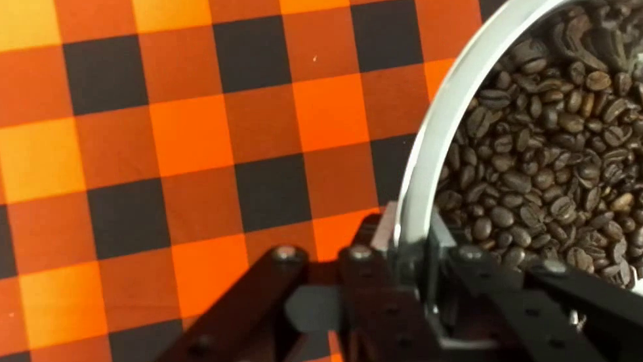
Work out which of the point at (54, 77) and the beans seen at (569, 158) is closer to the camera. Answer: That's the beans seen at (569, 158).
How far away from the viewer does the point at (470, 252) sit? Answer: 13.0 centimeters from the camera.
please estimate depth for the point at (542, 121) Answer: The point at (542, 121) sits about 21.0 centimeters away.
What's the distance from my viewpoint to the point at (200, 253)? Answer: That's 27.0 centimeters.
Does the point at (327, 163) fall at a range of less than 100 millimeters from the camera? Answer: Nope.
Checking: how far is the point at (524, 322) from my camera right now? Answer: Close to 9.5 centimeters.
